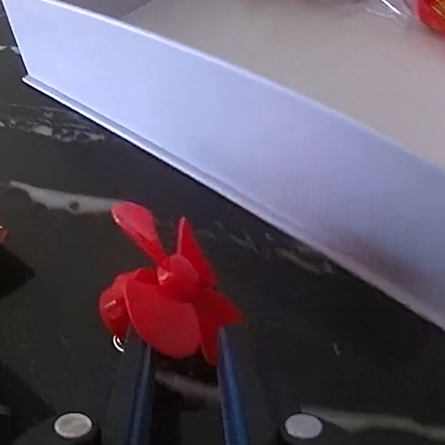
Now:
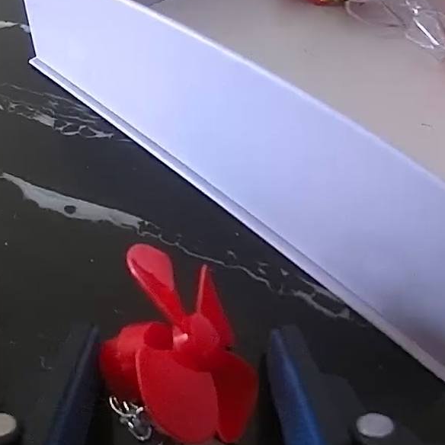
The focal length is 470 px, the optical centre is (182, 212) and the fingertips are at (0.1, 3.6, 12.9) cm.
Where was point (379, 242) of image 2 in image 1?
[342, 198]
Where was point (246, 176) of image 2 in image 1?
[223, 156]
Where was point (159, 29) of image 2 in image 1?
[133, 38]
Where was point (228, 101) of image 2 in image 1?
[201, 95]
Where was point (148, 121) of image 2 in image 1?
[134, 121]
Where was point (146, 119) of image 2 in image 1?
[133, 119]
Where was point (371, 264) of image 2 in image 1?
[343, 221]
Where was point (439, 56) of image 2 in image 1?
[401, 24]
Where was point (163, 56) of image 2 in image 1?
[140, 61]
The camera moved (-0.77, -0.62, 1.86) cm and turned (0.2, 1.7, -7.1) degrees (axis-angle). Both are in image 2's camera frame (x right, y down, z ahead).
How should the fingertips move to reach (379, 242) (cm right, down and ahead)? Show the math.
Same point in image 1: (342, 198)
Lens distortion: too large to triangulate
Depth by eye ≈ 11.1 cm
Right of the camera ≈ 5.0 cm
Down from the camera ≈ 0.8 cm
From the fingertips = (right, down, depth) - fingertips = (5.0, 0.8, 11.1) - (0.1, 3.6, 12.9) = (4.9, -2.8, -1.8) cm
Between the fingers? no
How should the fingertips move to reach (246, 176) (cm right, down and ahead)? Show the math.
Same point in image 1: (223, 156)
Lens distortion: small
With the camera's turn undone = (223, 156) rotated by (-0.2, -1.7, 7.1) degrees = (215, 162)
Disparity in x = 215 - 246 = -31 px
Pixels from centre = 215 - 182 = 33 px
Depth = (focal length × move right - pixels from centre × move ahead) / disparity = (470 × (-0.77) - 33 × 1.86) / (-31) = (-361.9 - 61.38) / (-31) = -423.28 / (-31) = 13.7 cm
Right of the camera = (x - centre x) × depth / focal length = (246 - 182) × 13.7 / 470 = 1.9 cm
Down from the camera = (y - centre y) × depth / focal length = (176 - 212) × 13.7 / 470 = -1.0 cm
From the fingertips = (right, down, depth) - fingertips = (1.9, -1.0, 13.7) - (0.1, 3.6, 12.9) = (1.8, -4.6, 0.8) cm
Between the fingers? no
